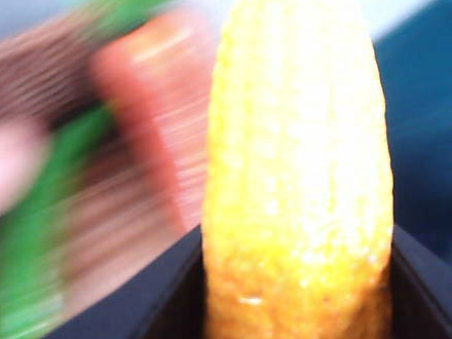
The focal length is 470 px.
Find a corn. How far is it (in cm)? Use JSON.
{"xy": [299, 218], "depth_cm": 8.2}
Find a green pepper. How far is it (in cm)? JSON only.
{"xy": [23, 288], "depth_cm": 23.3}
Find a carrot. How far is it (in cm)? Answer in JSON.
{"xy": [150, 74], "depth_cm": 25.5}
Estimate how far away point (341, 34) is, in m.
0.101
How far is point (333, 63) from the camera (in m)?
0.095
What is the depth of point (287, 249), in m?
0.080
